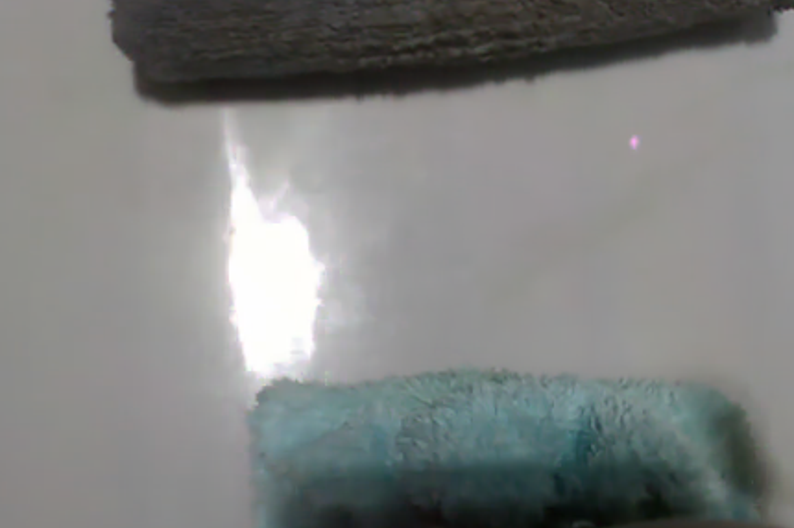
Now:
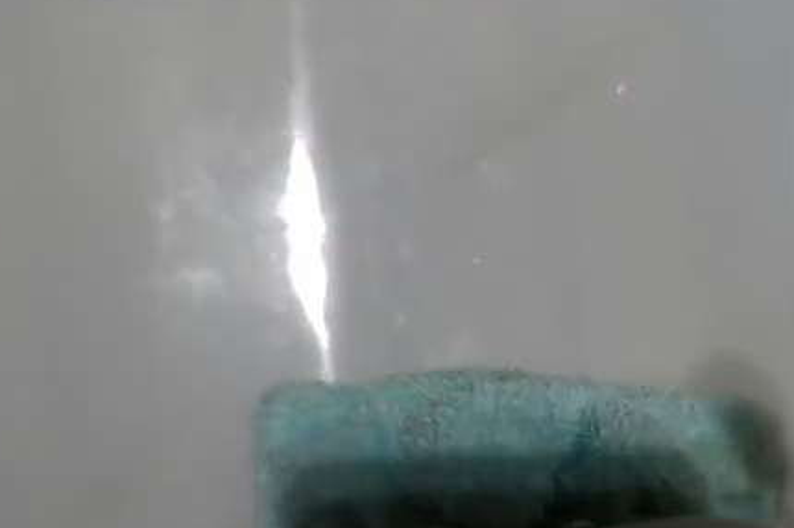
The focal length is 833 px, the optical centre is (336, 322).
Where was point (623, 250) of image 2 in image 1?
[669, 366]
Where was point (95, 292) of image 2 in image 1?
[164, 392]
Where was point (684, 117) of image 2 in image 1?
[729, 241]
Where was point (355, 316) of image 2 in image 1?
hidden
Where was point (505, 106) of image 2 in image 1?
[559, 225]
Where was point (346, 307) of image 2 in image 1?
hidden
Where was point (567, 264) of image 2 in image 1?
[616, 379]
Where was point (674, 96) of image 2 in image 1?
[721, 221]
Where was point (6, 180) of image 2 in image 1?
[84, 282]
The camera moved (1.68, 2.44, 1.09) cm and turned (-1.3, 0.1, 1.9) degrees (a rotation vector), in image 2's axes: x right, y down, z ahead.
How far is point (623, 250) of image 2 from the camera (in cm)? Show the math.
In image 1: (669, 366)
Lens distortion: small
With the camera's turn undone = (669, 366) rotated by (1.3, -0.1, -1.9) degrees = (668, 336)
Parallax in y = 336 - 250 = 86 px
Pixels from centre = 336 - 322 = 14 px
Depth = (focal length × move down - pixels from centre × move ahead) / parallax = (833 × 2.44 - 14 × 1.09) / 86 = (2032.52 - 15.26) / 86 = 2017.26 / 86 = 23.5 cm
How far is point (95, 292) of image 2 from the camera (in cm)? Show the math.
In image 1: (164, 392)
Lens distortion: small
With the camera's turn undone = (164, 392) rotated by (1.3, -0.1, -1.9) degrees = (165, 379)
Parallax in y = 379 - 292 = 87 px
Pixels from centre = 379 - 322 = 57 px
Depth = (focal length × move down - pixels from centre × move ahead) / parallax = (833 × 2.44 - 57 × 1.09) / 87 = (2032.52 - 62.13) / 87 = 1970.39 / 87 = 22.6 cm
